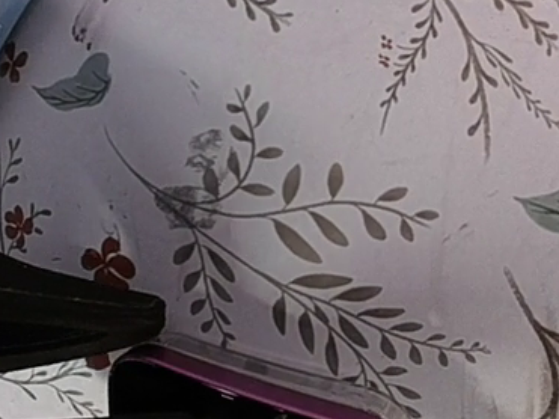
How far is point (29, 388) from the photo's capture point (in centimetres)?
14.9

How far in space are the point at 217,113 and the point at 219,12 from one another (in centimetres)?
2.4

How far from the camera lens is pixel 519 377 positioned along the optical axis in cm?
10.1

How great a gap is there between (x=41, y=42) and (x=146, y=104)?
42 millimetres

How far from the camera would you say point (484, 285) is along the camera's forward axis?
0.101m

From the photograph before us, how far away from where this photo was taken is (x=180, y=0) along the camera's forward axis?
0.114 meters

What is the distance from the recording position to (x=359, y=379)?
112mm

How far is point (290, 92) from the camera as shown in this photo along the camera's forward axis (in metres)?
0.109

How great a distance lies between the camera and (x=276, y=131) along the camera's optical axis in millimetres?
111

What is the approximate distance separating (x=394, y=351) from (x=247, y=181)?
0.050 meters

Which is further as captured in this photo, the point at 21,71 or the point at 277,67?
the point at 21,71

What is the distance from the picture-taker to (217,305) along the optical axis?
4.78 inches

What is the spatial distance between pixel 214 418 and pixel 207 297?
29 mm

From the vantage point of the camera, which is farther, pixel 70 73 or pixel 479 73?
pixel 70 73

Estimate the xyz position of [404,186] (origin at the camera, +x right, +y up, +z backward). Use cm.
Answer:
(2.6, 0.5, -10.4)

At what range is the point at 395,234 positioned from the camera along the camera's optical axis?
106mm

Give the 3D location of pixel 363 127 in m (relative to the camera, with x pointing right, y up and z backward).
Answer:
(0.018, 0.017, -0.105)

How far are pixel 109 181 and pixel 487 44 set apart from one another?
9.6cm

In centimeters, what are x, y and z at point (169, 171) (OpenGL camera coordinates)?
(-2.6, 0.9, -12.1)

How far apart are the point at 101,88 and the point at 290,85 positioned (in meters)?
0.051

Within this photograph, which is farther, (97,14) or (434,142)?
(97,14)
